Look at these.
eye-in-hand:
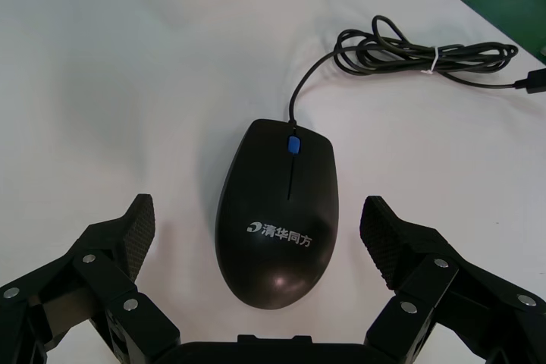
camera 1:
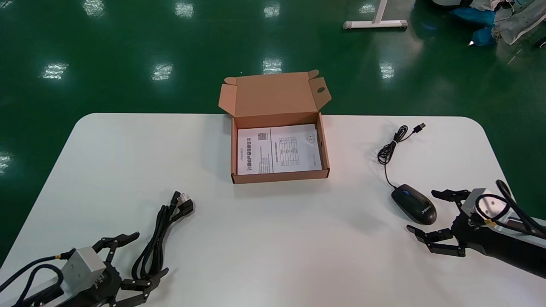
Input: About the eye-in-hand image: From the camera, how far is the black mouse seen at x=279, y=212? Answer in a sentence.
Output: The distance between the lens and the black mouse seen at x=279, y=212 is 163 mm.
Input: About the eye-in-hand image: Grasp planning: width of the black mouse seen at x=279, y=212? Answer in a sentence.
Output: In reality, the black mouse seen at x=279, y=212 is 61 mm wide.
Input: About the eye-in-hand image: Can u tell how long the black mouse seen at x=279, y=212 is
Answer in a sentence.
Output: The length of the black mouse seen at x=279, y=212 is about 107 mm.
